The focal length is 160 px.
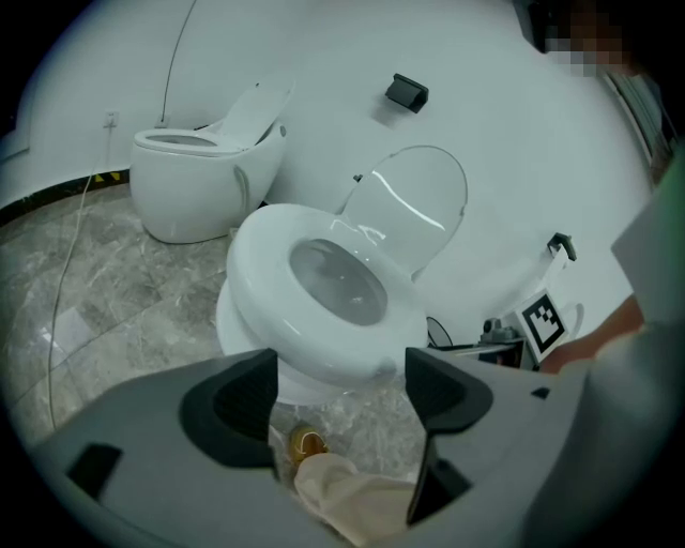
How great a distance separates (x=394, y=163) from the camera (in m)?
0.460

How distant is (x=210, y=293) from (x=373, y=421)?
786 mm

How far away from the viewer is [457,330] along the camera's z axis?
0.849 meters

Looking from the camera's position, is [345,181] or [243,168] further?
[345,181]

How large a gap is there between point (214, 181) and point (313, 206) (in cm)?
55.2

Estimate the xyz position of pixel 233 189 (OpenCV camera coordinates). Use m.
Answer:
(-0.425, -0.321, 0.522)

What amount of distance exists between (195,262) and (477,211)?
127.5cm

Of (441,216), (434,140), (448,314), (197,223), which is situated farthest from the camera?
(448,314)

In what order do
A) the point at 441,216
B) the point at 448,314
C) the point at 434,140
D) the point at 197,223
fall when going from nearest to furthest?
the point at 441,216 → the point at 197,223 → the point at 434,140 → the point at 448,314

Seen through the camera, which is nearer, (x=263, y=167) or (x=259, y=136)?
(x=259, y=136)

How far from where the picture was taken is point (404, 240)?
0.499 m

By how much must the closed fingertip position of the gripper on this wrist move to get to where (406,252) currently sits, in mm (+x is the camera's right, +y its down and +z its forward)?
(196, -118, 390)

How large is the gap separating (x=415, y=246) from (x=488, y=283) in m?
0.605

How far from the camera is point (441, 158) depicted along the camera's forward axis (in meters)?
0.420

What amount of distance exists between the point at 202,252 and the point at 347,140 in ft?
2.900

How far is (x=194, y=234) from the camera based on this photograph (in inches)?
21.31

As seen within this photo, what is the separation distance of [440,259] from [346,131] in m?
0.834

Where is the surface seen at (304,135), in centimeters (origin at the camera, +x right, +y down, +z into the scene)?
(-22.3, -79.6, 76.3)

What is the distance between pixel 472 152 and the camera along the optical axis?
0.525 m

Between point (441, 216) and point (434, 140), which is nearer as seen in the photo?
point (441, 216)

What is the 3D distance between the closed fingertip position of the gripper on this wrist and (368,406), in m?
0.651

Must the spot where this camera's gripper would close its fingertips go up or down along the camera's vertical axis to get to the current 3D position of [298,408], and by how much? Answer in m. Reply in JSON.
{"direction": "down", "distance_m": 0.381}

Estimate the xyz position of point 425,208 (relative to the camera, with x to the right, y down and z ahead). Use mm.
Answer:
(265, -205, 467)

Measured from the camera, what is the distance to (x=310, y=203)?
0.911 m

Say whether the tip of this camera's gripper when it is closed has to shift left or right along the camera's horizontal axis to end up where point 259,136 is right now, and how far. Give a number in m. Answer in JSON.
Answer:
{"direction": "left", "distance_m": 0.331}

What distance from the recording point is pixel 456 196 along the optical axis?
43.1 centimetres

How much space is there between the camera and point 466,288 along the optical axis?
75.6 centimetres
